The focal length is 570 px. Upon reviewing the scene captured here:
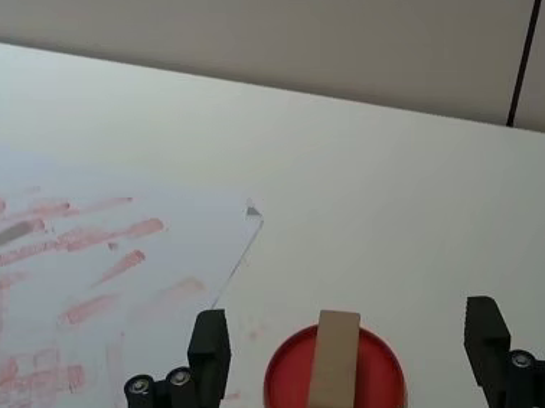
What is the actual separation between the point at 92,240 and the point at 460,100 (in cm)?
26.9

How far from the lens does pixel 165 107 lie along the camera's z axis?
44.6 centimetres

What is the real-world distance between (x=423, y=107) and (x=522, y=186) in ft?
0.341

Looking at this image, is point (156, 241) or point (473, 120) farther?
point (473, 120)

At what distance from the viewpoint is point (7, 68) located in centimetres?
50.2

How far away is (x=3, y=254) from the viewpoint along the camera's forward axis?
14.07 inches

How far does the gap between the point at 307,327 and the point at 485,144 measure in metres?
0.192

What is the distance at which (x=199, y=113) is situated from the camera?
17.21 inches

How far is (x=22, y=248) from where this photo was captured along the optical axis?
14.12 inches

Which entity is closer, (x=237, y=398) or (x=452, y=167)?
(x=237, y=398)

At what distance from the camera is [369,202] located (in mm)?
357

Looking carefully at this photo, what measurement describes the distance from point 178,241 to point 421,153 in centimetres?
17.1

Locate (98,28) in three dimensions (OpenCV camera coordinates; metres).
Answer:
(-0.148, -0.151, 0.495)

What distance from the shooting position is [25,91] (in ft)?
1.558

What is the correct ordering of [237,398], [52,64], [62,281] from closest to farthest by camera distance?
[237,398] → [62,281] → [52,64]

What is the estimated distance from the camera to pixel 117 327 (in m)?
0.315

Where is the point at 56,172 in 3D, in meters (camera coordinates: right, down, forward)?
(-0.146, -0.022, 0.404)
